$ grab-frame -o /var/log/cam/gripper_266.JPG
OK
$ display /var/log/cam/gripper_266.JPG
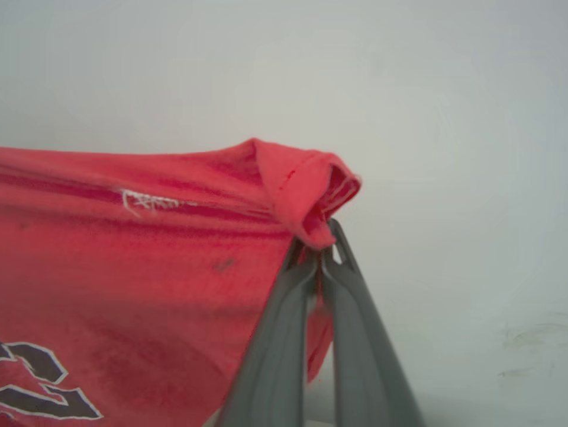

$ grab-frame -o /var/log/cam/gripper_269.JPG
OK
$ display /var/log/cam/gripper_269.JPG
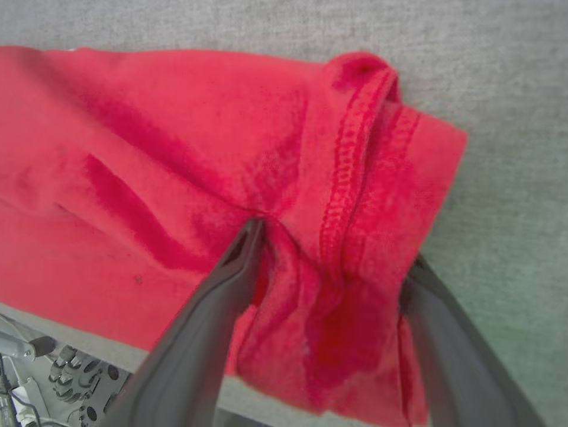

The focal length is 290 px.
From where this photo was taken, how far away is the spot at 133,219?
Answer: 0.127 m
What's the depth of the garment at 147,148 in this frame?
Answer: 0.117 m
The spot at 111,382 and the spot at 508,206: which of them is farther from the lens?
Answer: the spot at 111,382
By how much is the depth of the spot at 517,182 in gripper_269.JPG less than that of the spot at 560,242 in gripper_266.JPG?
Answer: 0.267 m
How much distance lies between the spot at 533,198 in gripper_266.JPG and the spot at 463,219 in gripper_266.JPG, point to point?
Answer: 0.088 m
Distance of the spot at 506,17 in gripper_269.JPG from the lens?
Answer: 0.068 m
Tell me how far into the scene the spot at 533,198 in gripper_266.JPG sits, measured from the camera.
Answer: 0.329 m
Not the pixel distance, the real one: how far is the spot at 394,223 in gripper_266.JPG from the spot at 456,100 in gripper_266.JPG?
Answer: 0.167 m
